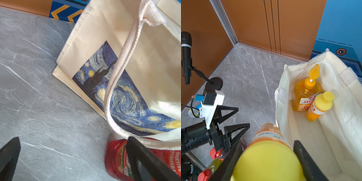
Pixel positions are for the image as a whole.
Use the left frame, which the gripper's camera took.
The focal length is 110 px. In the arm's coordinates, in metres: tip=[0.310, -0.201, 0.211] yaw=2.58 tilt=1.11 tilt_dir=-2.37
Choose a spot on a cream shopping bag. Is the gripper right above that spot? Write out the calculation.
Cream shopping bag: at (108, 34)
Where the gripper would land: (36, 152)
Offset right in the image ≈ 0.057 m
Offset up in the image ≈ 0.157 m
Image right, in the arm's axes = (cos(yaw), sin(yaw)) = (cos(2.58), sin(2.58)) = (-0.846, 0.533)
Image up, in the arm's axes = (-sin(yaw), cos(yaw)) = (-0.533, -0.846)
Move = offset right * image right + offset up * image up = 0.057 * (-0.846, 0.533) + 0.157 * (-0.533, -0.846) = (-0.132, -0.102) m
Target = tip + move = (0.310, -0.201) + (-0.132, -0.102) = (0.178, -0.303) m
Length of the move = sqrt((-0.132)^2 + (-0.102)^2) = 0.167 m
Lined up (within 0.02 m)? 0.167 >= 0.02, so no
